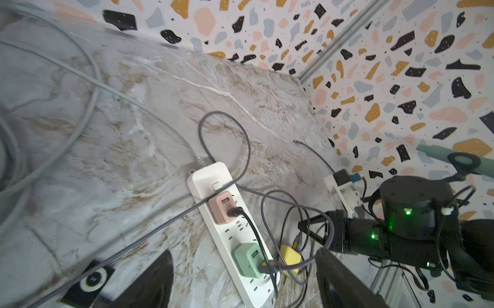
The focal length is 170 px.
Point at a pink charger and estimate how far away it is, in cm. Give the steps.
Position in the image: (222, 208)
Edges: (211, 213), (236, 203)
Size in the image = sqrt((236 - 211)^2 + (213 - 203)^2) = 27 px
Actual size: about 4.2 cm
Depth = focal length * actual size / size in the image = 170 * 4.2 / 27 = 26.4 cm
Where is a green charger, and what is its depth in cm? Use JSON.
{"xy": [244, 260], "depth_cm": 25.1}
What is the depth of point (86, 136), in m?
0.26
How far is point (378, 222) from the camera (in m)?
0.27
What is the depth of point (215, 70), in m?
0.47
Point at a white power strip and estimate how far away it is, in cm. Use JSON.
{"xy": [205, 175], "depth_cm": 30.3}
